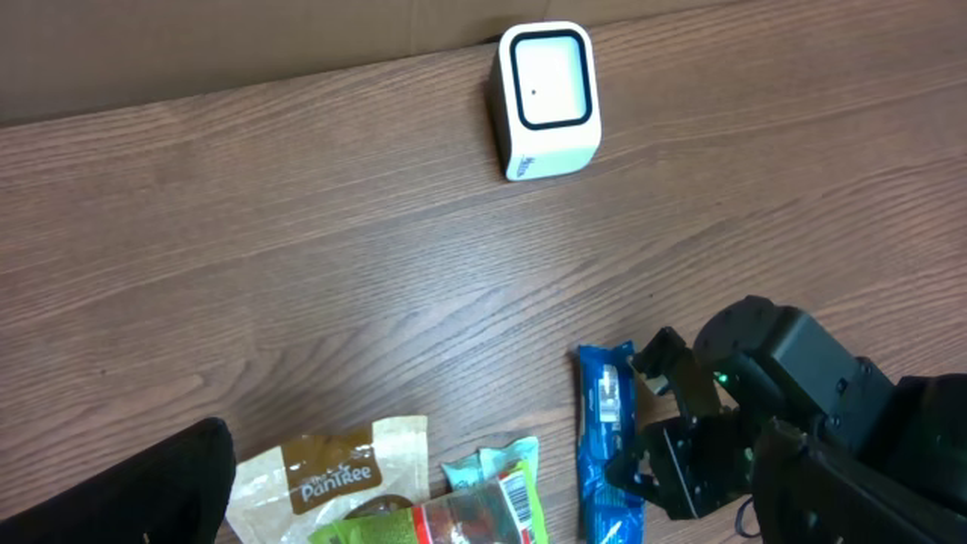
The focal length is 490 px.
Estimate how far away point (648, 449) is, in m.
0.362
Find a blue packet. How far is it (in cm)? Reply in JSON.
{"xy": [612, 508], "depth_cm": 42.9}
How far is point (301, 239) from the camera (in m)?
0.450
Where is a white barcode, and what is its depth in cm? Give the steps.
Location: (609, 399)
Edges: (609, 366), (609, 422)
Size in the image = 422 - 366 = 56 px
True size ≈ 5.0 cm
Depth = focal length × true size / size in the image = 490 × 5.0 / 56 = 43.8 cm
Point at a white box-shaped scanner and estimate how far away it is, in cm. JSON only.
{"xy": [541, 89], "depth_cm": 44.2}
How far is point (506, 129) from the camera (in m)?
0.454
